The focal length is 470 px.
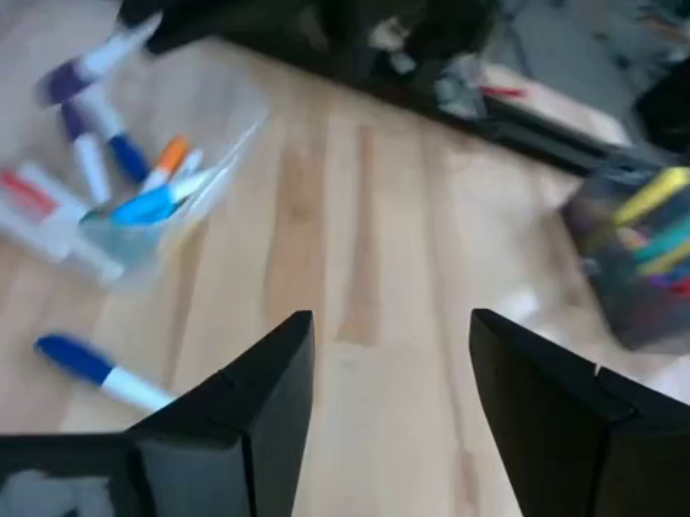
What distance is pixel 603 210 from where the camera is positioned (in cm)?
46.3

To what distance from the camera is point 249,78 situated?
1.397ft

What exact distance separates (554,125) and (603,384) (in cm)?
59.8

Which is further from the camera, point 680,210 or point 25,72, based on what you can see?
point 680,210

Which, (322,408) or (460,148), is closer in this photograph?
(322,408)

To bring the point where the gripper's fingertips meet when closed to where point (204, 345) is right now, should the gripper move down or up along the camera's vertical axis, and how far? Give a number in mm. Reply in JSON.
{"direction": "down", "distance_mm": 33}

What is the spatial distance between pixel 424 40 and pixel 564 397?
1.486 ft

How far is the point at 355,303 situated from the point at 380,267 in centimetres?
4.2

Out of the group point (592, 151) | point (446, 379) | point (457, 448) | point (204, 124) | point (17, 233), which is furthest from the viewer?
point (592, 151)

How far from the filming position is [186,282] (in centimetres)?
29.6

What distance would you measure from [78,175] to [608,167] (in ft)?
1.56

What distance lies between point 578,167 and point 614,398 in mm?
580

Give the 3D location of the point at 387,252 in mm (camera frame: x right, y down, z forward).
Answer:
(35, -5, 380)

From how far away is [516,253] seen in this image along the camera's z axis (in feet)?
1.47

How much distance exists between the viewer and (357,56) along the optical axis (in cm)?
28.1

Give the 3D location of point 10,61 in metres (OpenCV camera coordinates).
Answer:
(-0.233, -0.138, 0.330)

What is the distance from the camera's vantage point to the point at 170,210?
0.29 meters

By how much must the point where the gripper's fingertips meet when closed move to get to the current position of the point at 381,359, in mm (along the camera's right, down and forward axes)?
(12, 52, 214)

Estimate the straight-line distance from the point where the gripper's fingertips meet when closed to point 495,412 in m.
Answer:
0.03

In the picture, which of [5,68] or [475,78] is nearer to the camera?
[5,68]

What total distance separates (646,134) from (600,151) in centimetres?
308.2

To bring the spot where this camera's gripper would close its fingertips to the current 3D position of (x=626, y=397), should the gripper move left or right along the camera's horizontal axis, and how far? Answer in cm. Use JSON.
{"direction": "right", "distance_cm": 2.6}

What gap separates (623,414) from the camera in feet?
0.20

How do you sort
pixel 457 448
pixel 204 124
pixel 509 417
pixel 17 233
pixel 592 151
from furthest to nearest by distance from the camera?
pixel 592 151 → pixel 204 124 → pixel 457 448 → pixel 17 233 → pixel 509 417

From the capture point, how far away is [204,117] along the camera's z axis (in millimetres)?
378

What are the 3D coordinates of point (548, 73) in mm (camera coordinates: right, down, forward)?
(1316, -1193, 2965)

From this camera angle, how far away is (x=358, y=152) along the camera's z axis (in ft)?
1.42
